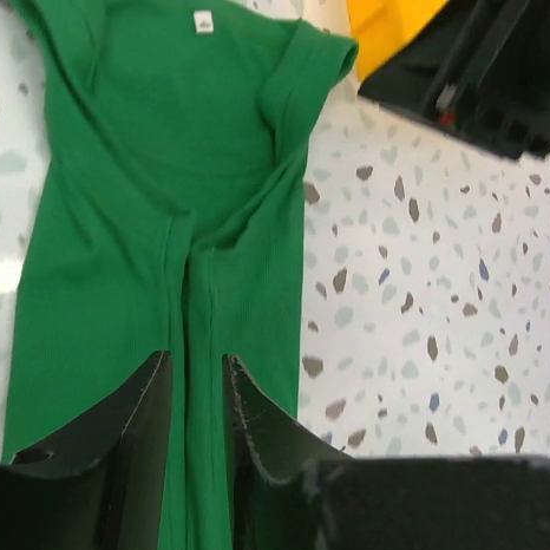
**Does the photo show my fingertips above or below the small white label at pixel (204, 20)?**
below

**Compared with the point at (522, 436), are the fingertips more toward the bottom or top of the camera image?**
top

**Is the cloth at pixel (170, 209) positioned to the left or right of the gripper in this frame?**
left

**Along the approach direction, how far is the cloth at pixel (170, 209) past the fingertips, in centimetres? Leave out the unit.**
14

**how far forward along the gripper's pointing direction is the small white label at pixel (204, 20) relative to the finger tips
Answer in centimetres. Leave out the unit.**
25

